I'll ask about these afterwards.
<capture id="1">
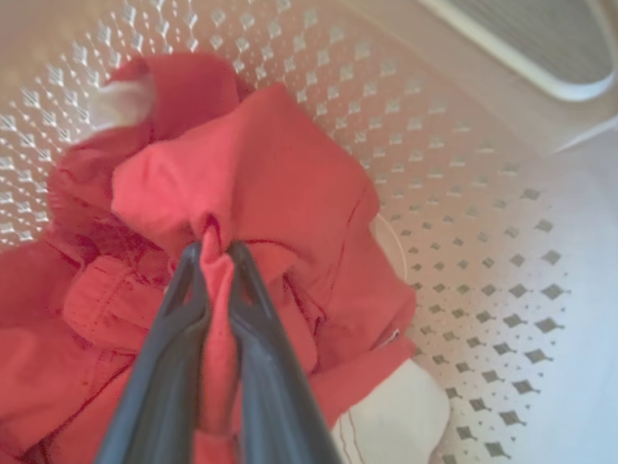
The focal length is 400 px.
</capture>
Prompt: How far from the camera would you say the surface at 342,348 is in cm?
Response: 17.7 centimetres.

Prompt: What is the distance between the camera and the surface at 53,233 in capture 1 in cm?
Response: 17.7 centimetres.

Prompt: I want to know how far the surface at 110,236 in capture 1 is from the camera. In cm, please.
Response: 17.4 centimetres.

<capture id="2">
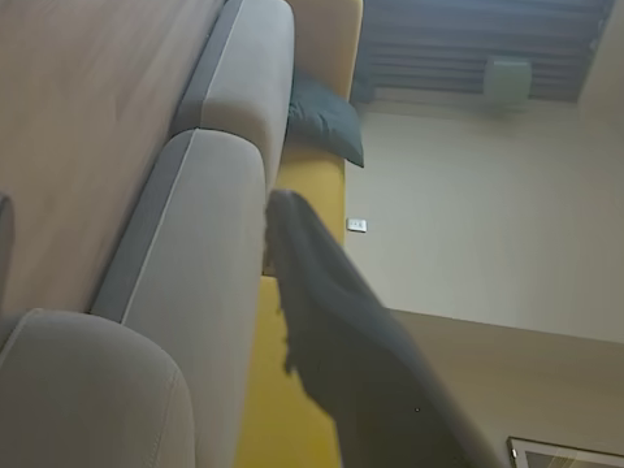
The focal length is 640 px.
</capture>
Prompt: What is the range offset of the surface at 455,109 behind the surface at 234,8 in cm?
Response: 154.0 centimetres.

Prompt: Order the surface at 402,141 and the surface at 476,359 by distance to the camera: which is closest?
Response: The surface at 476,359.

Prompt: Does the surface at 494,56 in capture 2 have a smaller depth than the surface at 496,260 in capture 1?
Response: No.

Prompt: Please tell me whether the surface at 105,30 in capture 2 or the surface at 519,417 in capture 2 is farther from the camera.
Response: The surface at 519,417 in capture 2.

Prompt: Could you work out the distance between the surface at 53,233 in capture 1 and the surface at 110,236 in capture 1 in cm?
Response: 3.3 centimetres.

